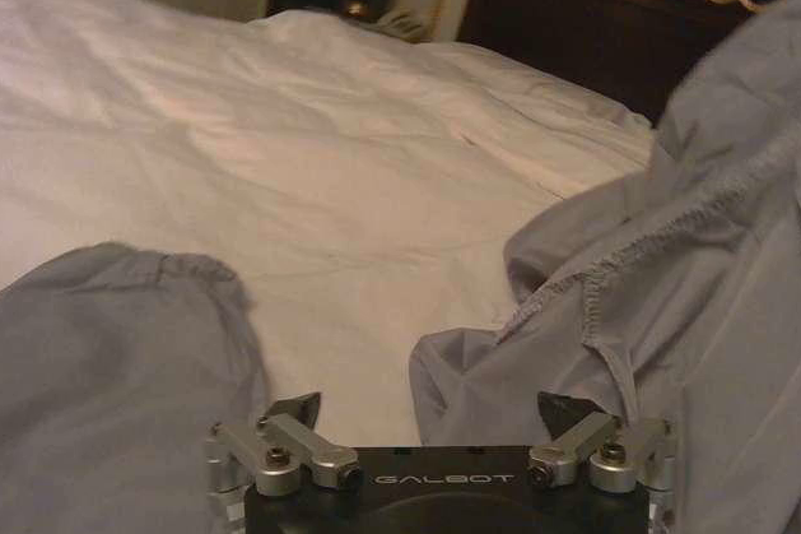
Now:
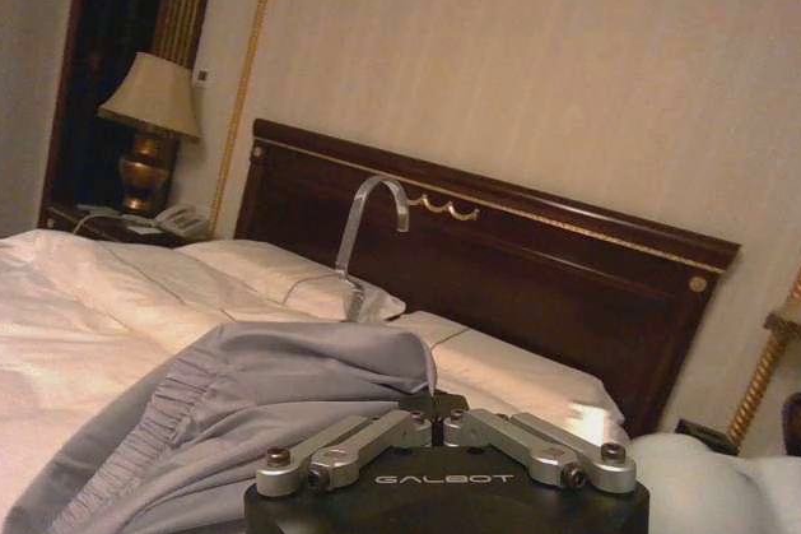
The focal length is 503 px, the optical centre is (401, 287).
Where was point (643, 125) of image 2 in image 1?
out of view
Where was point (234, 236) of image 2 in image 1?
[457, 39]
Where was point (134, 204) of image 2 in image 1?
[354, 8]
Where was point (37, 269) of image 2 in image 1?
[292, 46]
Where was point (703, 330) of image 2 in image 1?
out of view
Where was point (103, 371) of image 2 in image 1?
[383, 118]
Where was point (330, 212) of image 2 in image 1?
[571, 11]
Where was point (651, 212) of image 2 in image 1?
out of view
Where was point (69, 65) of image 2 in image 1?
out of view
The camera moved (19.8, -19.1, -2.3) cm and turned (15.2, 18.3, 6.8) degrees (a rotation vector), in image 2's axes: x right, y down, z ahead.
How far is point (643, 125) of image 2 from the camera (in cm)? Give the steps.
Same point in image 1: out of view, so can't triangulate
Depth ≈ 161.9 cm
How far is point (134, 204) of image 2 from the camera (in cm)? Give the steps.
Same point in image 1: (354, 8)
Lens distortion: small
Without the rotation = (354, 8) rotated by (-15.2, -18.3, -6.8) degrees = (169, 164)
Shift in y = 164 − 204 = -40 px
Pixels from centre = 164 − 287 = -123 px
Depth = (focal length × move down − pixels from centre × move ahead) ÷ shift = (503 × (-19.1) − (-123) × (-2.3)) ÷ (-40) = (-9607.3 − 282.9) ÷ (-40) = -9890.2 ÷ (-40) = 247.3 cm
